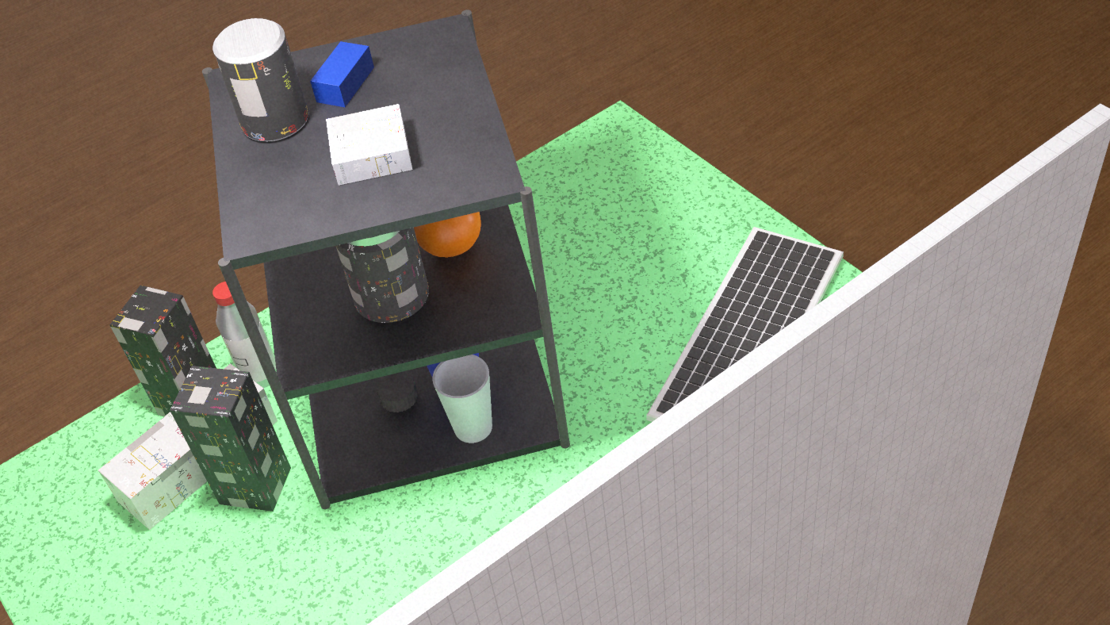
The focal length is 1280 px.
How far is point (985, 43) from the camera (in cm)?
350.6
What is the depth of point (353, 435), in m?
1.617
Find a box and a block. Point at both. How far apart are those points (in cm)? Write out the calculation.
Box: pixel (368, 144), depth ≈ 129.7 cm
Block: pixel (342, 74), depth ≈ 137.9 cm
Offset in the image plane ≈ 9.6 cm
Depth offset = 137.9 - 129.7 = 8.2 cm
Total distance = √(offset in the image plane² + depth offset²) = √(9.6² + 8.2²) = 12.6 cm
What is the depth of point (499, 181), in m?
1.285
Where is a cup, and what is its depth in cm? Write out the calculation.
Pixel: (469, 408)
Edges: (442, 406), (490, 394)
Apparent span = √((490 - 442)² + (406 - 394)²) = 49 px
Real span ≈ 5.8 cm
Distance = focal length · real span / apparent span = 1280 · 5.8 / 49 = 151.5 cm
